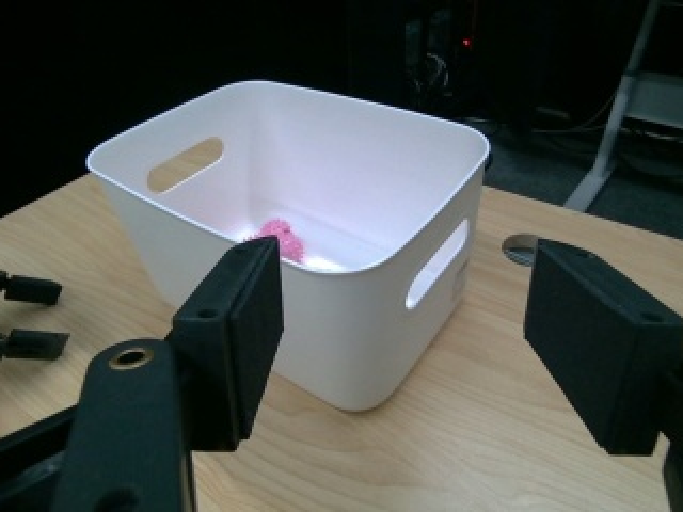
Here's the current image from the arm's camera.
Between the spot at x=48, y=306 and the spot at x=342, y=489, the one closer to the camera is the spot at x=342, y=489.
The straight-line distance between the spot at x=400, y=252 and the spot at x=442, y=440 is 15.0 centimetres.
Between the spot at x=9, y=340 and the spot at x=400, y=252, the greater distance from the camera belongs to the spot at x=9, y=340.
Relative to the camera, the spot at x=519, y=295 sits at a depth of 39.9 centimetres.
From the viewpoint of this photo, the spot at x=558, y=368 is 8.8 centimetres away.
